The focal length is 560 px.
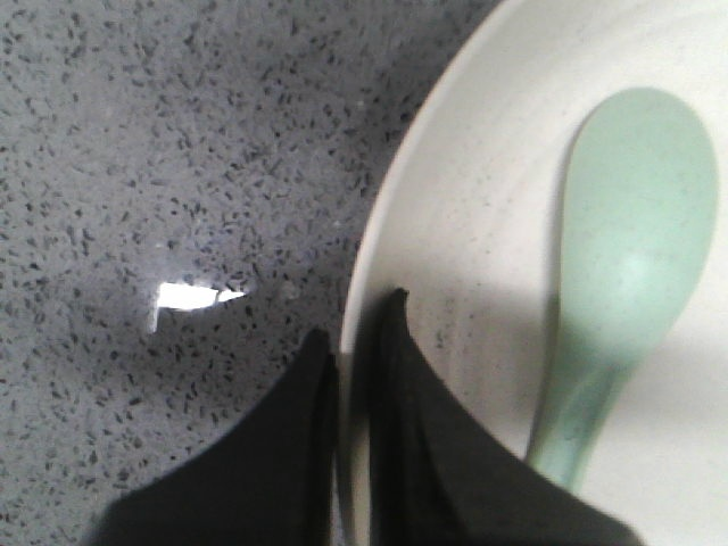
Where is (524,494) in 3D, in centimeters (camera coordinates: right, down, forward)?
(1.9, 2.9, 6.6)

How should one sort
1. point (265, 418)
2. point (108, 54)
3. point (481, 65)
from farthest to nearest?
point (108, 54) → point (481, 65) → point (265, 418)

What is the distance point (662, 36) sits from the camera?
13.5 cm

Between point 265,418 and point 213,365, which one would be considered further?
point 213,365

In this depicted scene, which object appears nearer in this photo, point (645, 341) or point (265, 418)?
point (265, 418)

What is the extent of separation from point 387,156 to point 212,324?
63mm

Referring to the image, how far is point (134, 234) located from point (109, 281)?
1.4 cm

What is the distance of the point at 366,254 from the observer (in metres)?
0.128

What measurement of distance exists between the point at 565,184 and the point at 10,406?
0.156m

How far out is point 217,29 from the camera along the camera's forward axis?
0.142 meters

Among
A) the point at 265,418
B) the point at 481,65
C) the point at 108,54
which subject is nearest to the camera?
the point at 265,418

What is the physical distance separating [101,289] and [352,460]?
0.080 metres

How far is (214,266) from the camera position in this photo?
14.5cm

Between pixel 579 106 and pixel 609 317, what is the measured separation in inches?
2.19

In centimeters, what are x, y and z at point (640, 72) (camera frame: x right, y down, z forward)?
(6.8, -4.3, 13.9)

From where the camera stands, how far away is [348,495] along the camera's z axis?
0.112 meters

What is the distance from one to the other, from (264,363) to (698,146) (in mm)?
125

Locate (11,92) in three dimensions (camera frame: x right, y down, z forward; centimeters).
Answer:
(-8.9, -3.9, 14.2)

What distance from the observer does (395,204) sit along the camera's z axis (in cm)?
12.8

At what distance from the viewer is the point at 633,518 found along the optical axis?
15.2 centimetres

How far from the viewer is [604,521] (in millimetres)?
61

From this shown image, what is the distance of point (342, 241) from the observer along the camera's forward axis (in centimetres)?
14.6

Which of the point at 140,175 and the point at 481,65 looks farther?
the point at 140,175
